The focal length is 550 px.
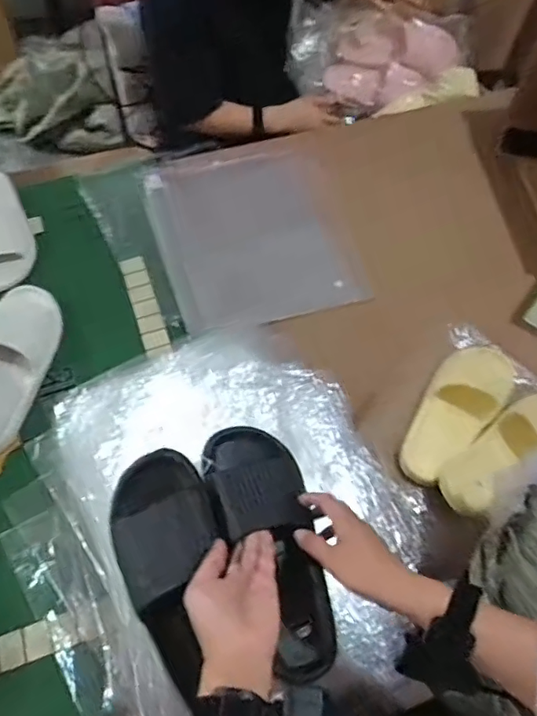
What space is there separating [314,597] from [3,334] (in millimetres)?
554

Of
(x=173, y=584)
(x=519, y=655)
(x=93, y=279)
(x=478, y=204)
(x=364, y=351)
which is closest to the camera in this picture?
(x=519, y=655)

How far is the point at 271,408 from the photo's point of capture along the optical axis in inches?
29.89

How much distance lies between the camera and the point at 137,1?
1099 millimetres

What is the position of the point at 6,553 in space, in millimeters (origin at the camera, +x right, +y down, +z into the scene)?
(-321, 240, 676)

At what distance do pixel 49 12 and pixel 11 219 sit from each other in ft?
4.687

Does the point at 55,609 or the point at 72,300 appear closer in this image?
the point at 55,609

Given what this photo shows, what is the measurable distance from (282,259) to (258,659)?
2.051 ft

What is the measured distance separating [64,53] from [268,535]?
5.346ft

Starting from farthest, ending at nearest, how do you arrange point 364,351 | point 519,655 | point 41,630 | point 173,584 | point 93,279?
point 93,279
point 364,351
point 41,630
point 173,584
point 519,655

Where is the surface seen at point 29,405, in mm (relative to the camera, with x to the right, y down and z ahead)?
(-332, 66, 768)

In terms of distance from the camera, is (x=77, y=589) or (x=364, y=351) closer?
(x=77, y=589)

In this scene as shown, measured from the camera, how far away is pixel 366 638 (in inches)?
25.49

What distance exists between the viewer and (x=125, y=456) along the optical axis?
68.9 cm

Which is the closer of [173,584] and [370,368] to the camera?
[173,584]

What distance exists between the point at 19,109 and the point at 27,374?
1.258 m

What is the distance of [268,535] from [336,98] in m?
0.978

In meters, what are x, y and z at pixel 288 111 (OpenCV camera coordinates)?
(0.037, -0.460, 1.029)

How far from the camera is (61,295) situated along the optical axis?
0.928 metres

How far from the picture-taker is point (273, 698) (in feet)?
1.363

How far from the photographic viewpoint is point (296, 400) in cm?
76.3

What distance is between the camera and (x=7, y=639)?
639 mm

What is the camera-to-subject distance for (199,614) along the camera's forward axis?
46.1 cm
